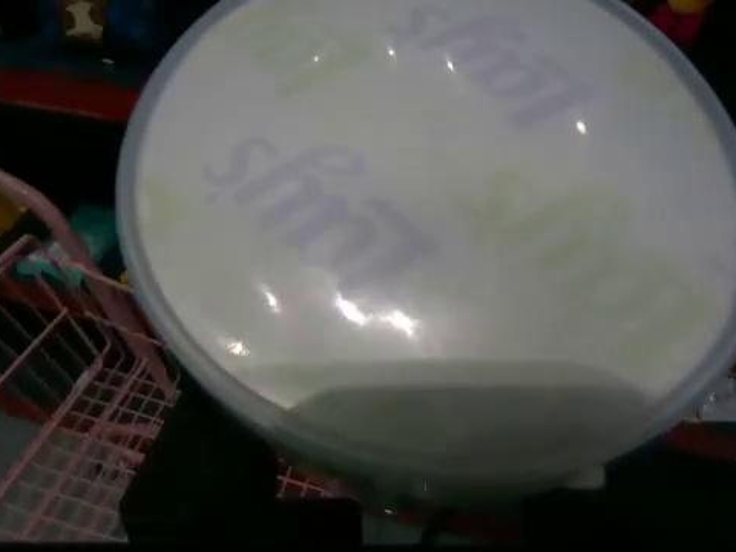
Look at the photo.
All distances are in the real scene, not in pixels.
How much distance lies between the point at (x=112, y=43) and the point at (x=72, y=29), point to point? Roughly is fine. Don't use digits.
Five centimetres
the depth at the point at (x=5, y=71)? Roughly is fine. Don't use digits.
Sixty centimetres
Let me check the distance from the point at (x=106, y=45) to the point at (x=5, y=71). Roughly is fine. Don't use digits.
Thirteen centimetres
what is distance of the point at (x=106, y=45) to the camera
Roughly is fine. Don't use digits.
Sixty centimetres
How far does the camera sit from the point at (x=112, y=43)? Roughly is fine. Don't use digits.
Sixty centimetres
